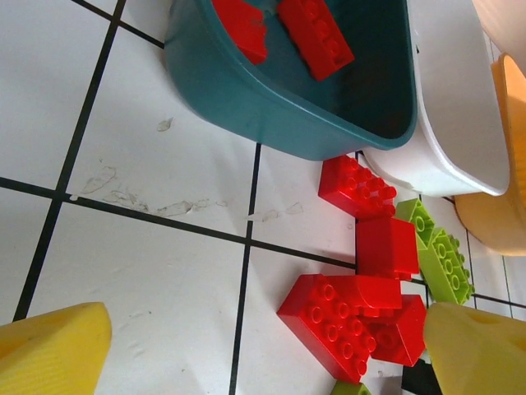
The lime-green brick at <412, 211> to the right of the gripper? (yes/no) Answer: Yes
As pictured, is the white tray at <455, 154> to the right or the left of the gripper fingers? Answer: right
which way does the lime-green brick at <412, 211> need to move to get to the dark teal plastic tray at <271, 102>? left or right? Answer: left
On screen, relative to the dark teal plastic tray at <271, 102>, is the lime-green brick at <412, 211> up or down? Answer: down
